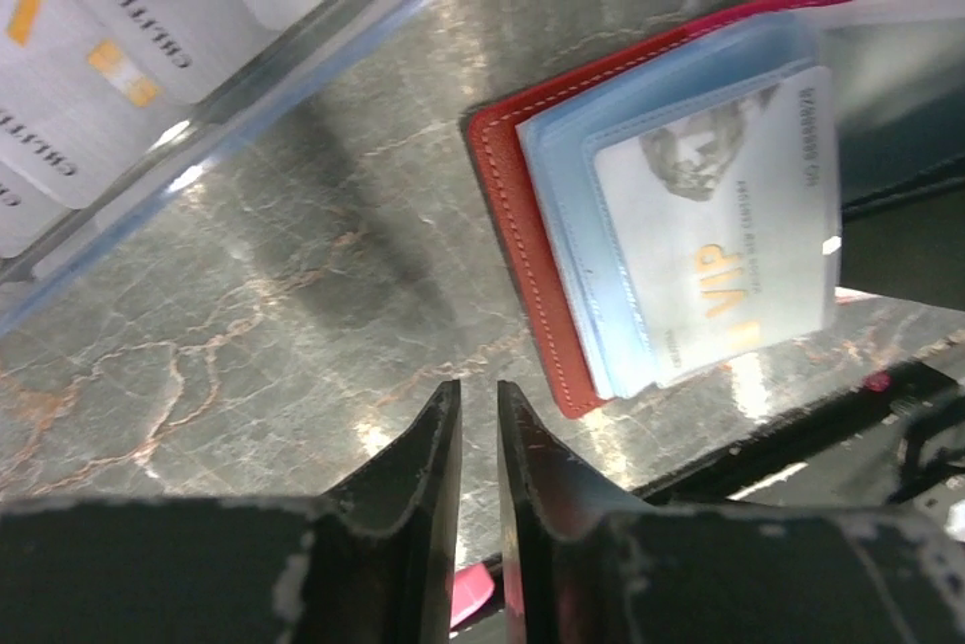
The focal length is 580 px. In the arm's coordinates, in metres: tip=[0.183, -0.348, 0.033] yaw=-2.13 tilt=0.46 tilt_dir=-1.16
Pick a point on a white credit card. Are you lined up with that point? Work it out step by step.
White credit card: pixel (28, 77)
Going straight down, the gripper lands at: (456, 348)
Error right in the image ≈ -0.078 m
Error up in the image ≈ 0.077 m
Image right, in the arm's axes = (cos(yaw), sin(yaw)) = (cos(-2.13), sin(-2.13)) = (-0.531, -0.848)
Image up, in the arm's axes = (-sin(yaw), cos(yaw)) = (0.848, -0.531)
Move = error right * image right + error up * image up = -0.078 * (-0.531, -0.848) + 0.077 * (0.848, -0.531) = (0.107, 0.025) m
Target = tip + move = (0.183, -0.348) + (0.107, 0.025) = (0.290, -0.323) m
Distance to move = sqrt(0.107^2 + 0.025^2) = 0.110 m
Lined up (within 0.02 m)? 0.110 >= 0.02, so no
